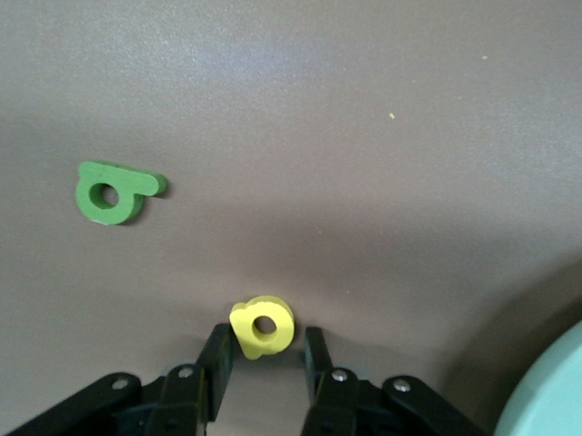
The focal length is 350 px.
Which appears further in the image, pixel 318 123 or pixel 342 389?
pixel 318 123

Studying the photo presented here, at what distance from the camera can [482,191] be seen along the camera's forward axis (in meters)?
0.14

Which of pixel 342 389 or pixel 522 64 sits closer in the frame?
pixel 342 389

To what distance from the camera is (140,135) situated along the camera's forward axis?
0.14m

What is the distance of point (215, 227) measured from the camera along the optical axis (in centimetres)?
14.8

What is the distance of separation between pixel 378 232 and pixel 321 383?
0.06 metres

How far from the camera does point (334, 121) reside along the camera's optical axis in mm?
139

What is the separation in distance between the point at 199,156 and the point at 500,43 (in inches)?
4.90

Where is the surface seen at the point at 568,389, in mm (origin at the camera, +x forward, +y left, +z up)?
(148, -117, -72)

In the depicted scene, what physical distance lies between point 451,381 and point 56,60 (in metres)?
0.21

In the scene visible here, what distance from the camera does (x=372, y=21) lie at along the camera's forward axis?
0.433 feet

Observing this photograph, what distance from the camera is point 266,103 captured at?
13.9 centimetres

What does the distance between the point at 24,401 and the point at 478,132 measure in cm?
23.7

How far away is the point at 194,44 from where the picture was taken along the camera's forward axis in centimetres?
13.5

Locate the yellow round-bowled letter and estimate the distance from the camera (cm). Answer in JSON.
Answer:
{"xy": [262, 327], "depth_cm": 15.5}

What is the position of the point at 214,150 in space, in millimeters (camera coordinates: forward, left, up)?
(143, 32, 28)

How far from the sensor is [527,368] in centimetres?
15.4
